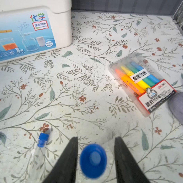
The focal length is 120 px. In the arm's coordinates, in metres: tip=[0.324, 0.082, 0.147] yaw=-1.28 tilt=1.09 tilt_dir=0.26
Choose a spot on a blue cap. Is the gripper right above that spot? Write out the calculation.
Blue cap: at (93, 160)
Going straight down, the gripper lands at: (95, 143)
Offset right in the image ≈ -0.002 m
Offset up in the image ≈ -0.012 m
Image right, in the arm's axes = (cos(yaw), sin(yaw)) = (cos(-1.28), sin(-1.28)) = (0.287, -0.958)
Image up, in the arm's axes = (-sin(yaw), cos(yaw)) = (0.958, 0.287)
Move = offset right × image right + offset up × image up = -0.002 × (0.287, -0.958) + (-0.012) × (0.958, 0.287) = (-0.012, -0.002) m
New position = tip + move = (0.324, 0.082) + (-0.012, -0.002) = (0.312, 0.080) m
Length of the move = √((-0.012)² + (-0.002)²) = 0.012 m
Lined up (within 0.02 m)? 0.012 < 0.02, so yes
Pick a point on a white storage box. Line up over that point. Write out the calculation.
White storage box: at (9, 4)
Going straight down, the gripper lands at: (95, 143)
Offset right in the image ≈ -0.146 m
Offset up in the image ≈ 0.194 m
Image right, in the arm's axes = (cos(yaw), sin(yaw)) = (cos(-1.28), sin(-1.28)) = (0.287, -0.958)
Image up, in the arm's axes = (-sin(yaw), cos(yaw)) = (0.958, 0.287)
Move = offset right × image right + offset up × image up = -0.146 × (0.287, -0.958) + 0.194 × (0.958, 0.287) = (0.144, 0.196) m
New position = tip + move = (0.324, 0.082) + (0.144, 0.196) = (0.468, 0.278) m
Length of the move = √(0.144² + 0.196²) = 0.243 m
Lined up before moving (within 0.02 m)? 0.243 ≥ 0.02, so no
